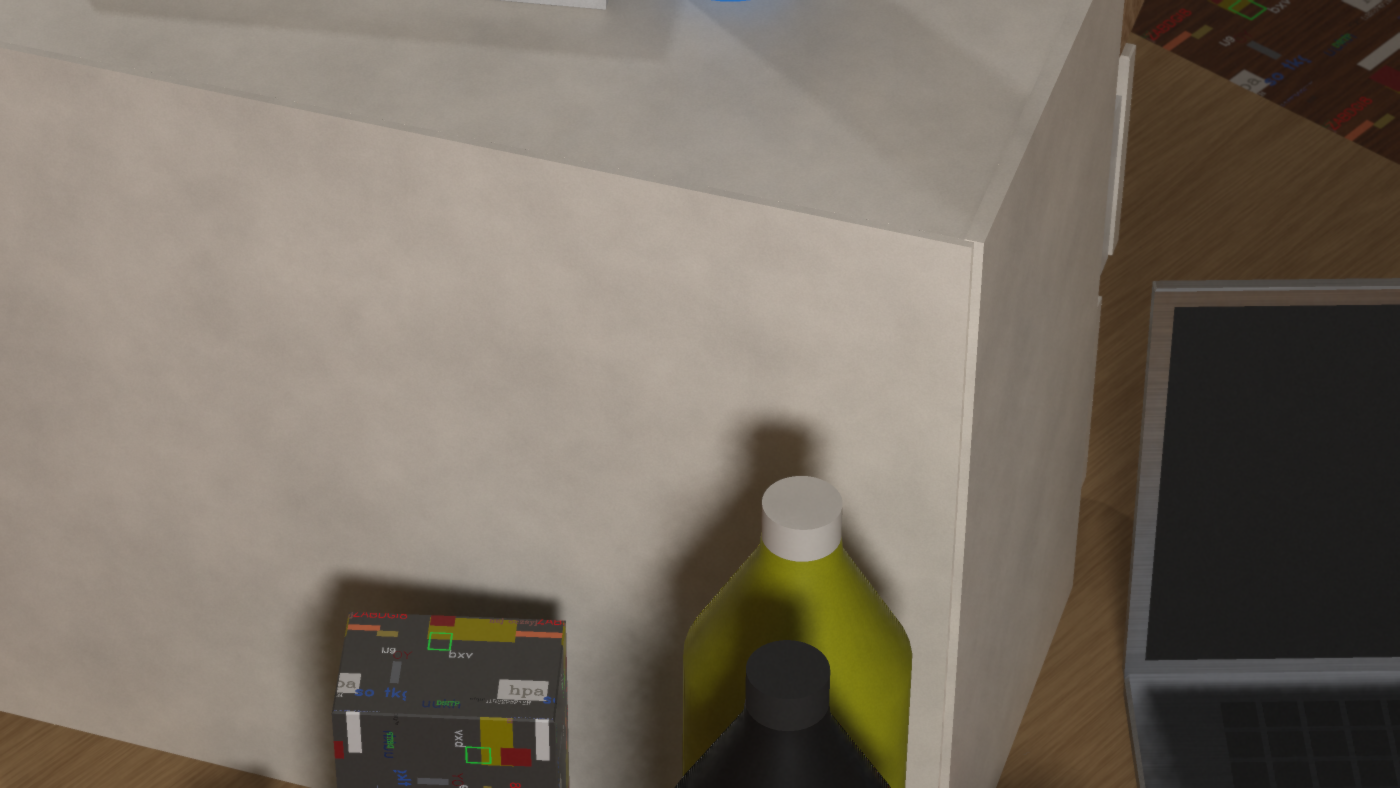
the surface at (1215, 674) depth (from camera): 1.89 metres
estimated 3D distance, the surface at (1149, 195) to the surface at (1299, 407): 0.39 metres
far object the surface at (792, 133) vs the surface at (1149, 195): the surface at (1149, 195)
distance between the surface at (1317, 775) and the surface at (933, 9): 0.42 metres
